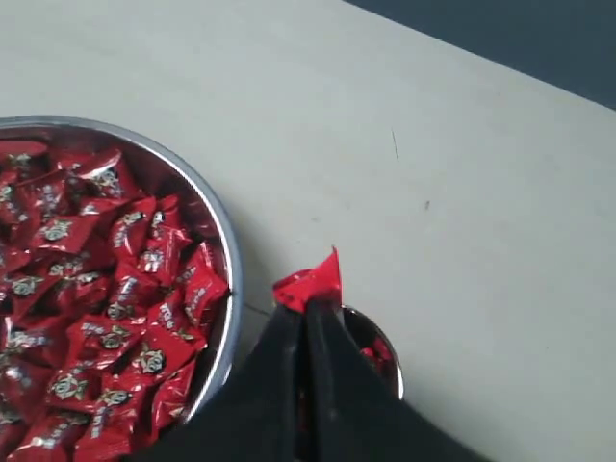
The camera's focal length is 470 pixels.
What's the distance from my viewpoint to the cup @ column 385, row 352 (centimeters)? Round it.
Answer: 21 cm
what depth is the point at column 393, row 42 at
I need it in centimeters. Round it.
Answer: 43 cm
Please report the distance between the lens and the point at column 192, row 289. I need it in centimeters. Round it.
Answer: 26 cm
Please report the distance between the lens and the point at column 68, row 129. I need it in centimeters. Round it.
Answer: 29 cm
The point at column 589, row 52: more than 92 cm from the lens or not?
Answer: no
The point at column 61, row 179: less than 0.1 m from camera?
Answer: no
